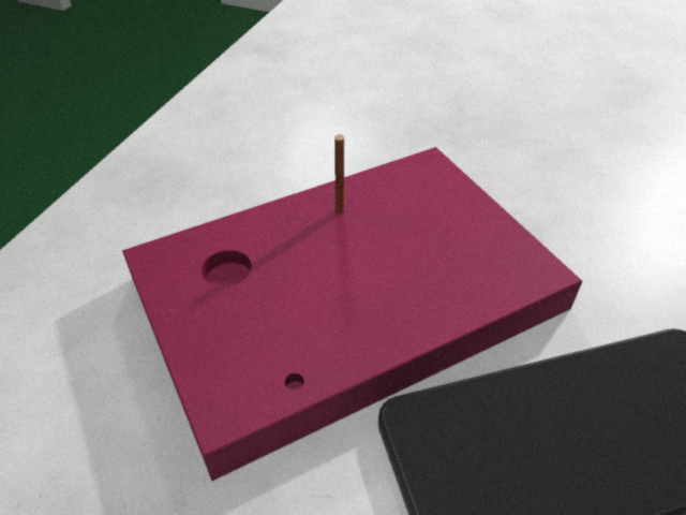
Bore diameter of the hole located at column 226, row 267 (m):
0.022 metres
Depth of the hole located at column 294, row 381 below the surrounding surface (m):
0.006 metres
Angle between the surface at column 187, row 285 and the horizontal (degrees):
0°
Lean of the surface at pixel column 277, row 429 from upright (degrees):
1°
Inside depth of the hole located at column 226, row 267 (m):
0.008 metres
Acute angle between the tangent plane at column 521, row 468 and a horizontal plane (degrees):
0°
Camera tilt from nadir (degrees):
45°
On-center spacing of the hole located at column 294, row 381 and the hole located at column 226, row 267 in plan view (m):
0.066 metres
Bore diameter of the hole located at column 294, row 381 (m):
0.007 metres
